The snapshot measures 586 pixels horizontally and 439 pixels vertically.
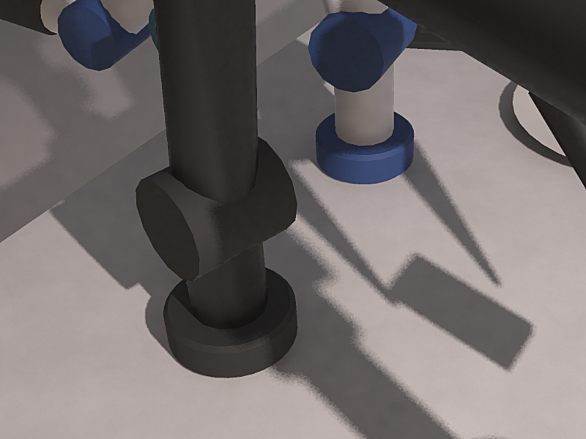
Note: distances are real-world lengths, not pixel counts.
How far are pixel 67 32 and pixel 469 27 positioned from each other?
709mm

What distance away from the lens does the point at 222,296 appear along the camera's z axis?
72.1 centimetres

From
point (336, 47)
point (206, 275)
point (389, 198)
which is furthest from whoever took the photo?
point (389, 198)

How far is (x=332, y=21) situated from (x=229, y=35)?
288 millimetres

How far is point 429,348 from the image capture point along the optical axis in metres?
0.761

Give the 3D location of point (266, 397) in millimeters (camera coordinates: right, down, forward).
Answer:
(-21, 137, 730)

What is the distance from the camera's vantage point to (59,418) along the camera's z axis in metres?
0.725

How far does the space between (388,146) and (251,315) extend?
0.883 feet

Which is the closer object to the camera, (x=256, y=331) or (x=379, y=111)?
(x=256, y=331)

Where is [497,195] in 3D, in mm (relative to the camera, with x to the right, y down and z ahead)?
(197, -23, 915)

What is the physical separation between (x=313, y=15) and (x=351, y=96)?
2.497 metres

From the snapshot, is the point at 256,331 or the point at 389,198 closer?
the point at 256,331

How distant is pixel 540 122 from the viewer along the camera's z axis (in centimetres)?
98.8

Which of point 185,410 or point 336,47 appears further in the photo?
point 336,47

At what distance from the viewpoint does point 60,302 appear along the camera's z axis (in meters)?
0.829

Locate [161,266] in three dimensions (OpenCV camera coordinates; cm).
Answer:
(-11.9, 4.3, 85.9)

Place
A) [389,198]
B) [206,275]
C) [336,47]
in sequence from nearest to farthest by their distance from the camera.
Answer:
[206,275], [336,47], [389,198]

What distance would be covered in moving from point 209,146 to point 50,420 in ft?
0.843

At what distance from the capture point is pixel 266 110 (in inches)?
41.83

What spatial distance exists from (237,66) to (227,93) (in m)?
0.019

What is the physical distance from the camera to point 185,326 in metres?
0.746

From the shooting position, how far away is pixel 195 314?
0.750 meters

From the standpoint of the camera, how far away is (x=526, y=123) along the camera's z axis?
3.211 feet
